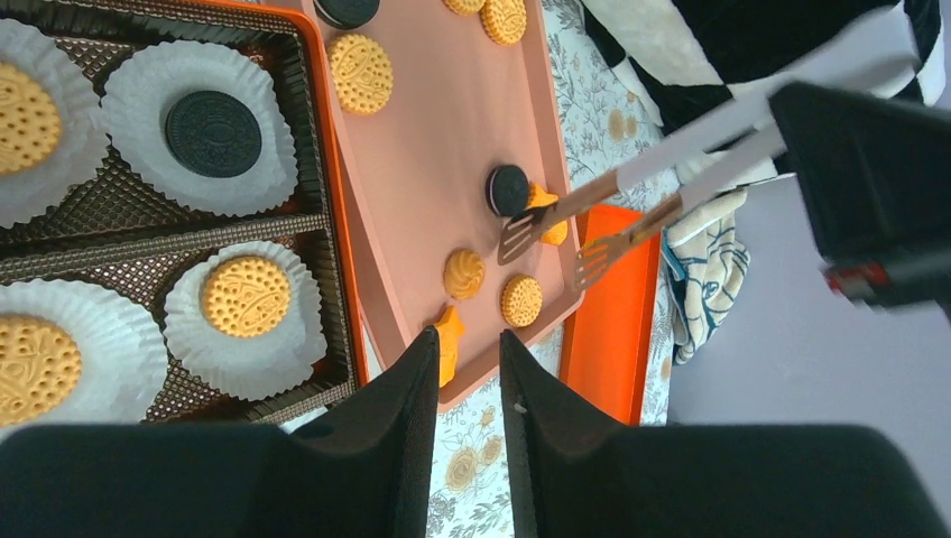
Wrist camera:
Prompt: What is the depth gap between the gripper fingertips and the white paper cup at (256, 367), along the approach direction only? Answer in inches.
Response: approximately 2.4 inches

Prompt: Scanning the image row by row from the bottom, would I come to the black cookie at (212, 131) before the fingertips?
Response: no

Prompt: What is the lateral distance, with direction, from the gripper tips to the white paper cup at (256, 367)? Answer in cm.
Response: 13.0 centimetres left

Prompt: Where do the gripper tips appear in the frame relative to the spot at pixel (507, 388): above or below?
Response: above

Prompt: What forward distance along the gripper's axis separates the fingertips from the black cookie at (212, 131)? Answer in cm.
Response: approximately 13.8 centimetres

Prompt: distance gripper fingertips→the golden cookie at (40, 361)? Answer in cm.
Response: approximately 20.5 centimetres

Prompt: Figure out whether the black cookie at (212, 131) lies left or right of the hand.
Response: left

